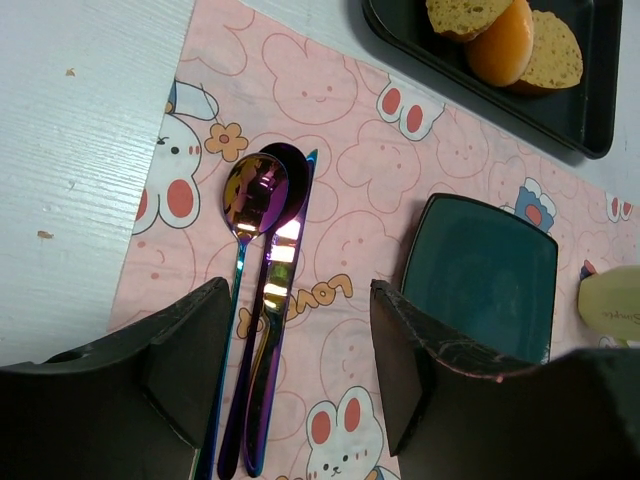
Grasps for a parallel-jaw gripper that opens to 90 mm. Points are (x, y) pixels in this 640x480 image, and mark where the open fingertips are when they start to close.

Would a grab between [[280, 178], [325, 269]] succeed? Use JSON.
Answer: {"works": false, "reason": "finger_hits_object"}

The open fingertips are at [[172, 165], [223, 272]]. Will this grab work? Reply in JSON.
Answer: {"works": false, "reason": "misses"}

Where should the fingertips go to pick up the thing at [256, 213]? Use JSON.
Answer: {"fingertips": [[214, 223], [315, 187]]}

